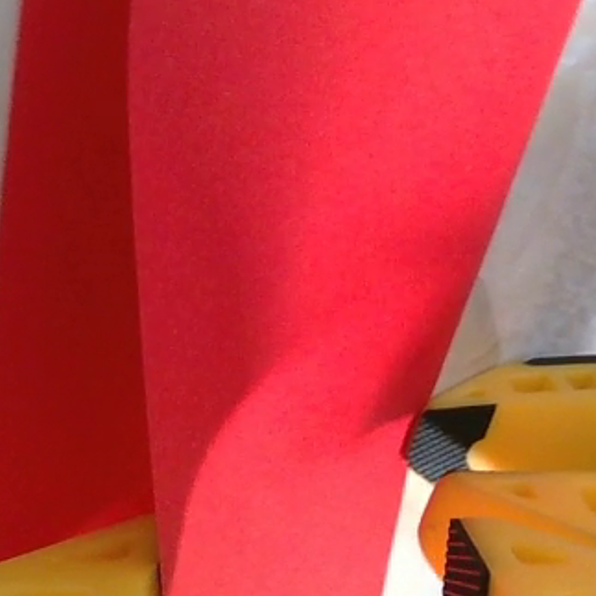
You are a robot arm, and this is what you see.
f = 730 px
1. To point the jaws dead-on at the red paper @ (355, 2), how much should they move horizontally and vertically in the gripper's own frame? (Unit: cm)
right by 0.4 centimeters, then up by 6.3 centimeters
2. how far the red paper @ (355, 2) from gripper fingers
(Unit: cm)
7.2 centimeters
